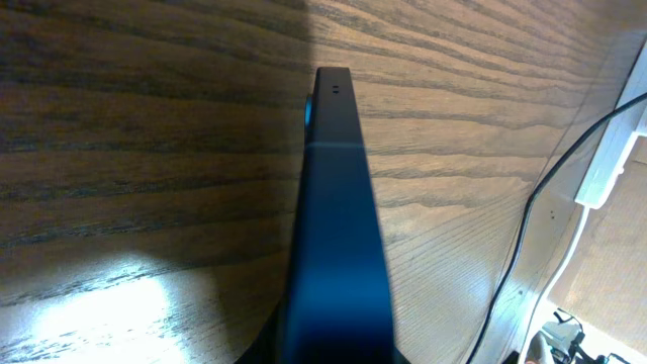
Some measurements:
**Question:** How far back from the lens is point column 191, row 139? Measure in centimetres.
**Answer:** That's 7.9 cm.

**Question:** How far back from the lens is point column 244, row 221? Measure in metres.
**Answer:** Approximately 0.098 m.

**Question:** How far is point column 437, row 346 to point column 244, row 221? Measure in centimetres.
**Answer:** They're about 24.2 cm apart.

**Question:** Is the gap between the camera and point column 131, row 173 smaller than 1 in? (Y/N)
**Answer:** N.

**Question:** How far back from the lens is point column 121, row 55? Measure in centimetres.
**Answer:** Looks like 6.4 cm.

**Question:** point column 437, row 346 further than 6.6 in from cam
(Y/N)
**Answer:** Y.

